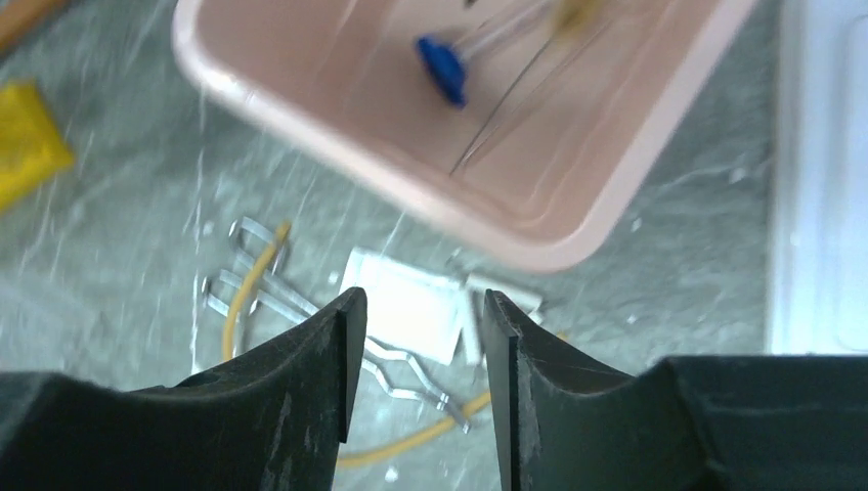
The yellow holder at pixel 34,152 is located 39.6 cm from the end effector's fingertips.
